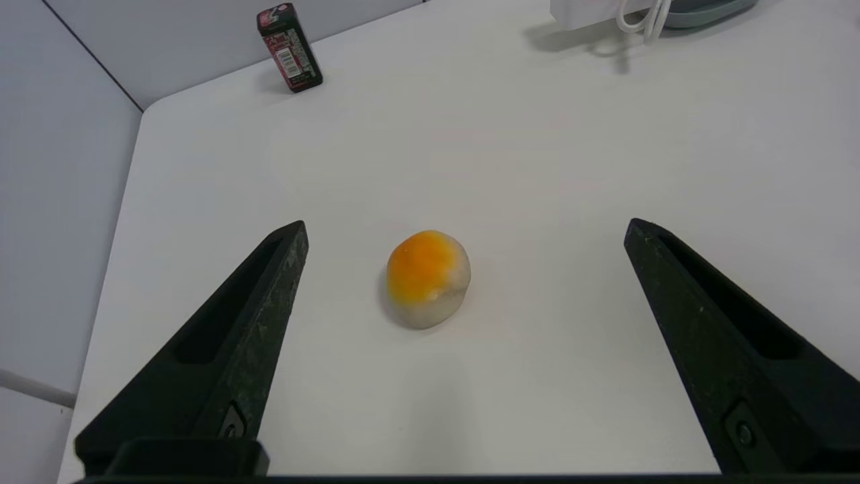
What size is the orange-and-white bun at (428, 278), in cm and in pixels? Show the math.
Physical span: about 5.8 cm
Opposite edges: (408, 238), (448, 317)
Span in pixels = sqrt((448 - 408)^2 + (317 - 238)^2) = 89 px
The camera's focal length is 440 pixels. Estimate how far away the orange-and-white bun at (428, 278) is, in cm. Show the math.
Distance = focal length * physical span / span in pixels = 440 * 5.8 / 89 = 28.7 cm
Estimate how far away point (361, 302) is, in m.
0.317
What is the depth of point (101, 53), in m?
0.519
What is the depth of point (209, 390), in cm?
6.9
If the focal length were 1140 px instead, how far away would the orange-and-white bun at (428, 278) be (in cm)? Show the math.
Distance = focal length * physical span / span in pixels = 1140 * 5.8 / 89 = 74.3 cm
